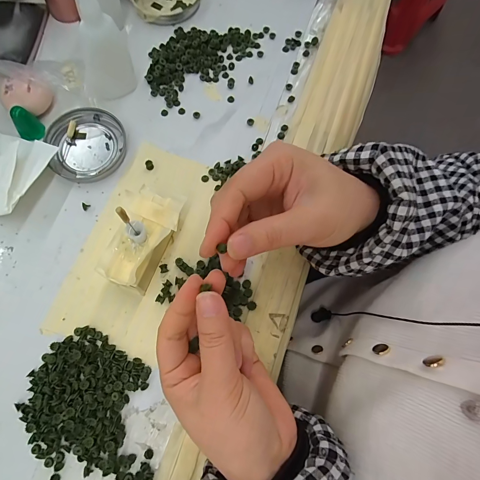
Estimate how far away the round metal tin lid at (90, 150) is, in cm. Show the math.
Opposite edges: (43, 140), (126, 140)
Actual size ≈ 8.3 cm
Size in pixels = 126 − 43 = 83 px
Focal length ≈ 290 px
Depth = focal length × actual size / size in pixels = 290 × 8.3 / 83 = 29.0 cm
